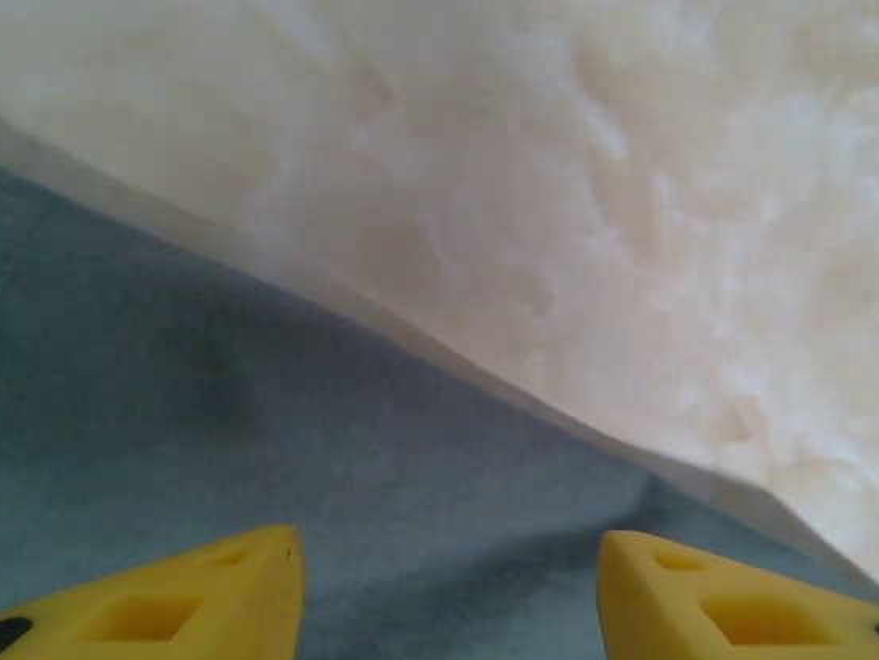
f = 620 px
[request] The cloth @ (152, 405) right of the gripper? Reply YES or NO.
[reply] NO.
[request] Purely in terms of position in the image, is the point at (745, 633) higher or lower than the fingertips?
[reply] Lower.
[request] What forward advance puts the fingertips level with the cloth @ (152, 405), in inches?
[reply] About 1.1 inches.
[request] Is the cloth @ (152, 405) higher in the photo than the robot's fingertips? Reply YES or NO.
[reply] YES.
